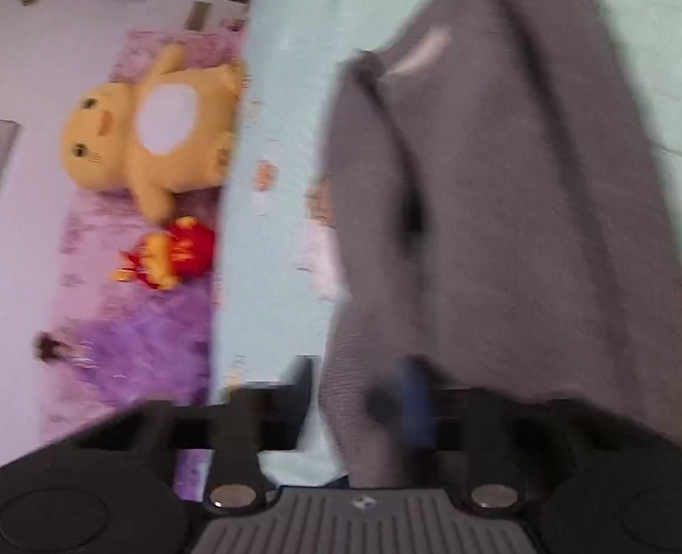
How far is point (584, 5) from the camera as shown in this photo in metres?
0.120

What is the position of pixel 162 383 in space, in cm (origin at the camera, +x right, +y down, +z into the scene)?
(-44.7, 26.5, 102.8)

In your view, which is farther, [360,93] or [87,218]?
[87,218]

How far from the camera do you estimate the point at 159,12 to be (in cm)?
180.8

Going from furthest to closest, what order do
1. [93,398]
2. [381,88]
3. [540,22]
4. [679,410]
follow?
[93,398] > [381,88] > [540,22] > [679,410]

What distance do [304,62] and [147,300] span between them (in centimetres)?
87.0

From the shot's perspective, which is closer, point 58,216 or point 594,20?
point 594,20

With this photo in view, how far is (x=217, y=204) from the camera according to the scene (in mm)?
1320

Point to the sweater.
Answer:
(514,229)

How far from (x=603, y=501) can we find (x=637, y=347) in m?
0.056

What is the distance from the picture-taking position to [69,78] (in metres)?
1.538

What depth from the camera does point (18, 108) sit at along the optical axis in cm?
140.8

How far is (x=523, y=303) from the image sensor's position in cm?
12.2

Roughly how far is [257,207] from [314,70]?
28.7cm

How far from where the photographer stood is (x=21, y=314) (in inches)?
48.86

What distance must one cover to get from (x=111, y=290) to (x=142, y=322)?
0.683 feet

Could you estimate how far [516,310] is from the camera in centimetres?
12.3

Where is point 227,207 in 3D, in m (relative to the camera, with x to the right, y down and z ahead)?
(-0.309, -0.186, 1.179)

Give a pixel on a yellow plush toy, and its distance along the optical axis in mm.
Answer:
[156, 135], 1174 mm
